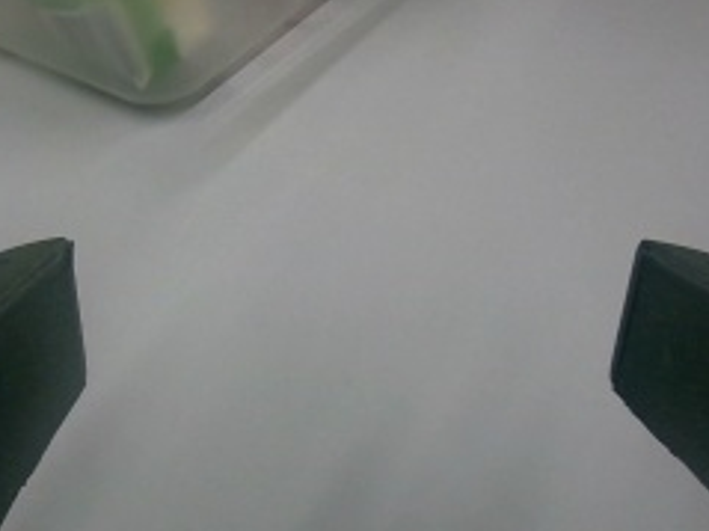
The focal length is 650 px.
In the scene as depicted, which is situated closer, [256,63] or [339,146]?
[339,146]

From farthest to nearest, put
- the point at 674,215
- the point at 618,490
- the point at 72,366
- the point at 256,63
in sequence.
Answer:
the point at 256,63 → the point at 674,215 → the point at 618,490 → the point at 72,366

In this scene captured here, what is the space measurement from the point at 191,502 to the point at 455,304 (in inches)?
3.38

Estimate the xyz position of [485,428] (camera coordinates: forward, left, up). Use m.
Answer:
(0.154, -0.031, -0.039)

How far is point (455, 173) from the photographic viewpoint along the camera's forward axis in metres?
0.214

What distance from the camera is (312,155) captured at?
8.76 inches

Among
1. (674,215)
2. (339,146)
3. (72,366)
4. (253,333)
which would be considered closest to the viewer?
(72,366)

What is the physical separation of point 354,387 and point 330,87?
132 millimetres

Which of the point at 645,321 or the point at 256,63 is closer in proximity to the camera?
the point at 645,321

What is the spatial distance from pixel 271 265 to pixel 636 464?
0.352ft

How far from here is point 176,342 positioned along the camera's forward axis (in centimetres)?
17.2

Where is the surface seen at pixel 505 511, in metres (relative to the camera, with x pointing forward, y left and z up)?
(0.141, -0.033, -0.054)

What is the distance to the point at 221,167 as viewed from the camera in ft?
0.720

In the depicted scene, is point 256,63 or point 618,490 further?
point 256,63

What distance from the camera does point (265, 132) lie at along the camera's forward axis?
0.760 feet

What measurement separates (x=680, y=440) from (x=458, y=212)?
0.399 ft

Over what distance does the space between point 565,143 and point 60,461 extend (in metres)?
0.181

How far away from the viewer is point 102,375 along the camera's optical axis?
16.5cm

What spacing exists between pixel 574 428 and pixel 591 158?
100 mm

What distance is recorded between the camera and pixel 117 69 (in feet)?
0.741

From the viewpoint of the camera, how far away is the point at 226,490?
14.4 centimetres

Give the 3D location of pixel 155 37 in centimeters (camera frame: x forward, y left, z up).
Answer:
(21.7, 6.8, 7.8)

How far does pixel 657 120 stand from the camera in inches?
9.03
